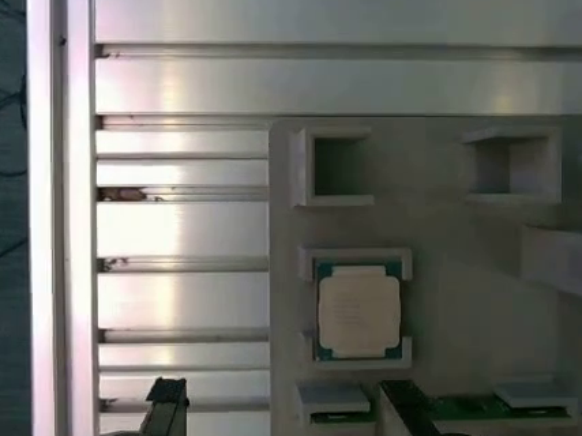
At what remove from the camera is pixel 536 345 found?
317mm

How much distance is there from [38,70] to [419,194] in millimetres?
221

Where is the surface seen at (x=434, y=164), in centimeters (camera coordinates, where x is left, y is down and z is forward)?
(-7.9, -3.0, 30.4)

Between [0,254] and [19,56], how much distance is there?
41.4 centimetres

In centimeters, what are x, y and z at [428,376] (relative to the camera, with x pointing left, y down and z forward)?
(-7.6, 8.8, 31.2)

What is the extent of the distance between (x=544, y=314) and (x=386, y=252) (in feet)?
0.335

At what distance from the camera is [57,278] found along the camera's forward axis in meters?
0.294

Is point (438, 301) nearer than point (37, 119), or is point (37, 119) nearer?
point (37, 119)

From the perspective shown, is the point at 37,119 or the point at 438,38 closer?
the point at 37,119

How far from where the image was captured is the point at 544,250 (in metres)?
0.292

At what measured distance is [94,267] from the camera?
29.5 centimetres

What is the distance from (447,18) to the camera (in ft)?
1.002

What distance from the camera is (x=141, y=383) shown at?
0.302 metres

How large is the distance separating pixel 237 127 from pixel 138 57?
0.221ft

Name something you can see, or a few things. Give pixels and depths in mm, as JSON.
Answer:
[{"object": "cpu", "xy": [360, 312], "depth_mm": 290}]

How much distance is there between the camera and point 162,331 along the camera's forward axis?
302 mm

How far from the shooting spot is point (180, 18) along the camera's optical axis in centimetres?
29.0
